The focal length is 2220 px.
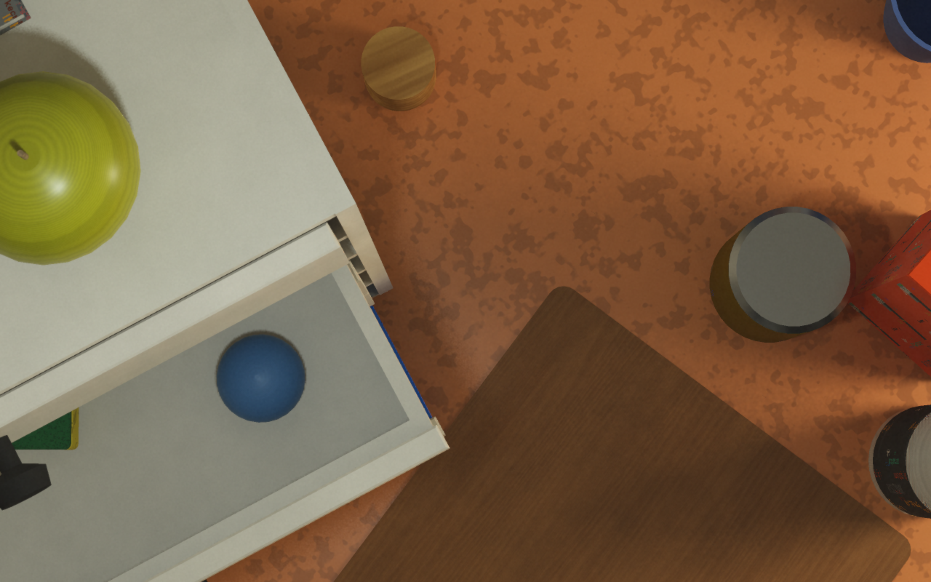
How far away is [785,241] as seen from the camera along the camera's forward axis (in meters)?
1.284

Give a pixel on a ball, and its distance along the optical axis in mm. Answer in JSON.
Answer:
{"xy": [260, 378], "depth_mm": 1056}

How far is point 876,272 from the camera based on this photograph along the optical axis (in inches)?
53.30

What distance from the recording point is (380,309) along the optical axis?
1392mm

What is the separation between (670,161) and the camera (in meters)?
1.399

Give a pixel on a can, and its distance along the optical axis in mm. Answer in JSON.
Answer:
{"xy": [782, 275], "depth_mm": 1283}

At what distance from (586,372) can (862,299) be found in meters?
0.176

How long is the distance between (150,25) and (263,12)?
48.1 centimetres

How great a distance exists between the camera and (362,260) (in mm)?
1144

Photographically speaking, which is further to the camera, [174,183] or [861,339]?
[861,339]

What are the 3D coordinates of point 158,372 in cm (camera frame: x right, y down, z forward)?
(-15.2, 4.0, 109.9)

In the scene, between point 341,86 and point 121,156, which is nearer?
point 121,156

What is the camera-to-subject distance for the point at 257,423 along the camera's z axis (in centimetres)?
109.7

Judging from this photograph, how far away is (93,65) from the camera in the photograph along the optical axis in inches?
36.52

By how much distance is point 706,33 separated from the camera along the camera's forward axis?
1.405 m

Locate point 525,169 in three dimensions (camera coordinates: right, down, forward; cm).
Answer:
(3.8, -7.6, 139.8)

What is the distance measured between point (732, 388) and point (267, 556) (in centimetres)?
30.8

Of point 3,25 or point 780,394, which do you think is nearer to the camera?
point 3,25
